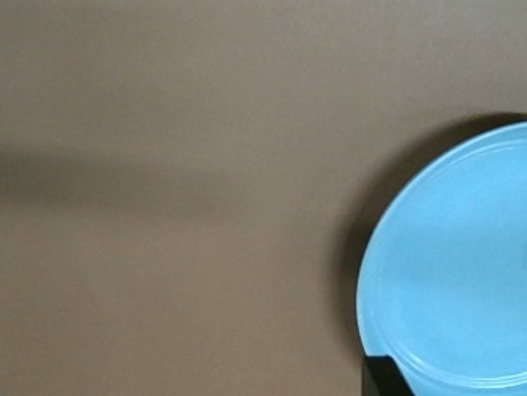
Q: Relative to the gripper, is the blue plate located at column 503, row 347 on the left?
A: No
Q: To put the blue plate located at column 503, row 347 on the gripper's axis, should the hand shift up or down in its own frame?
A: Down
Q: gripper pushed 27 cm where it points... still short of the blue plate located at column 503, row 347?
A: No
